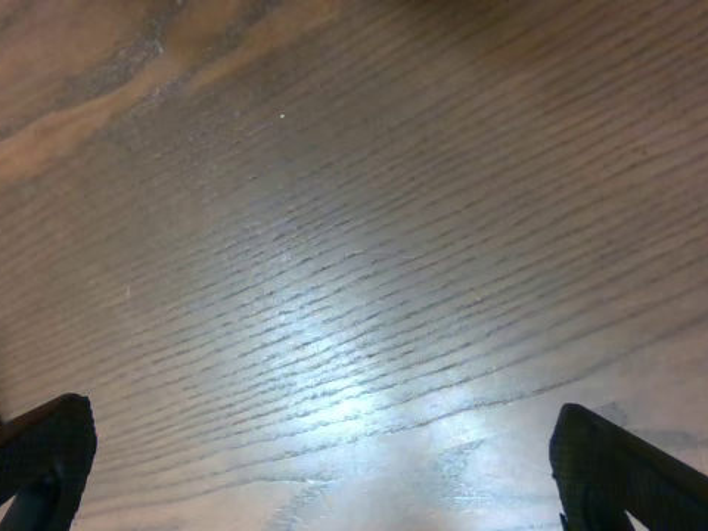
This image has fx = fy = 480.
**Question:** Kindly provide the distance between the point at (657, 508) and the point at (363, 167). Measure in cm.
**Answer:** 12.9 cm

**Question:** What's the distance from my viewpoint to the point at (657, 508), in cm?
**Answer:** 7.4 cm

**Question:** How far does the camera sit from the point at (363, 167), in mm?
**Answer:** 174 mm

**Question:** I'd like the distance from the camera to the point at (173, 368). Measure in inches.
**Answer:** 8.2 in

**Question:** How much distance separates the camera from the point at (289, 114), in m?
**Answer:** 0.167 m

